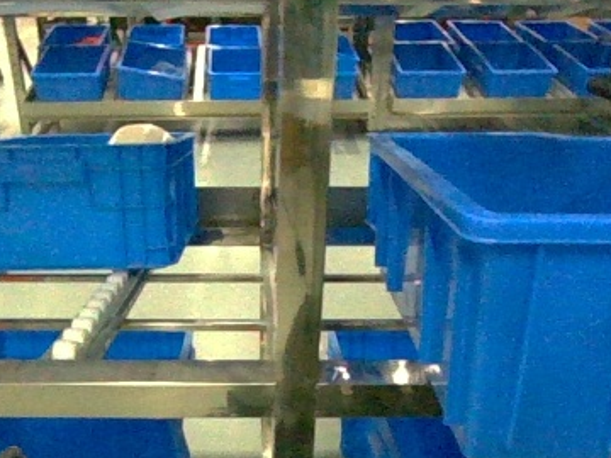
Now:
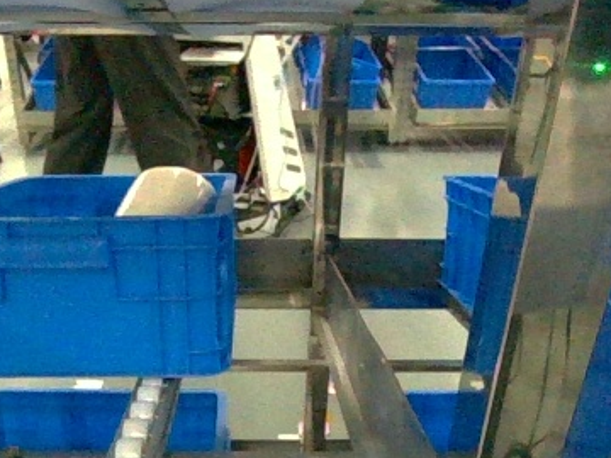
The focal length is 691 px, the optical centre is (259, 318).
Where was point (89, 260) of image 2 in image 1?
[69, 176]
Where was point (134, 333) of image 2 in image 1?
[104, 234]
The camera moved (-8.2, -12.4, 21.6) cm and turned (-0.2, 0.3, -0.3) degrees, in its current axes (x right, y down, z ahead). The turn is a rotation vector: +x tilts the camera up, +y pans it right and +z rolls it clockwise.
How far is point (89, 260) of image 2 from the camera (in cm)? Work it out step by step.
In image 1: (69, 176)
Lens distortion: small
Corrected for the turn = (69, 176) rotated by (0.2, -0.3, 0.3) degrees = (66, 172)
Disparity in y = 172 - 260 = -88 px
Pixels from centre = 172 - 318 = -146 px
Depth = (focal length · move down - pixels from centre · move ahead) / disparity = (691 · (-12.4) - (-146) · 21.6) / (-88) = (-8568.4 - (-3153.6)) / (-88) = -5414.8 / (-88) = 61.5 cm
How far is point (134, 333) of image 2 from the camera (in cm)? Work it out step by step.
In image 1: (104, 234)
Lens distortion: small
Corrected for the turn = (104, 234) rotated by (0.2, -0.3, 0.3) degrees = (101, 231)
Disparity in y = 231 - 333 = -102 px
Pixels from centre = 231 - 318 = -87 px
Depth = (focal length · move down - pixels from centre · move ahead) / disparity = (691 · (-12.4) - (-87) · 21.6) / (-102) = (-8568.4 - (-1879.2)) / (-102) = -6689.2 / (-102) = 65.6 cm
